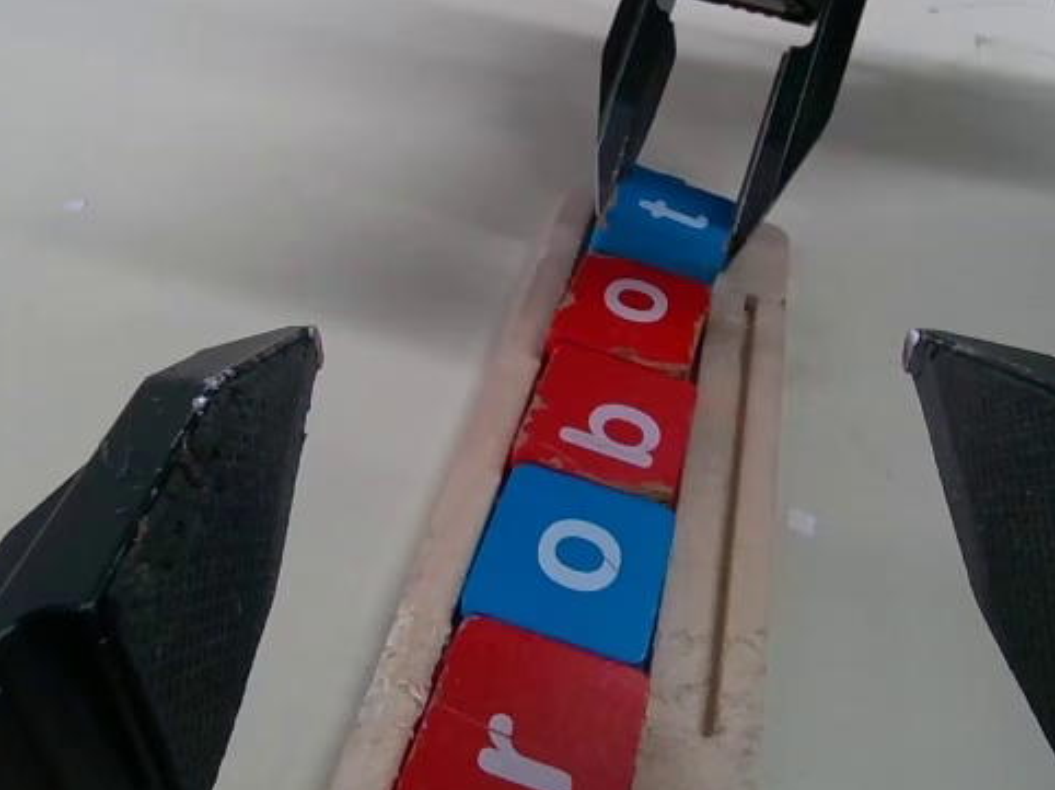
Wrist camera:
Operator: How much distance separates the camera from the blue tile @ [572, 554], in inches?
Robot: 5.9
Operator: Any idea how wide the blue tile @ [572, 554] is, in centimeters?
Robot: 3.2
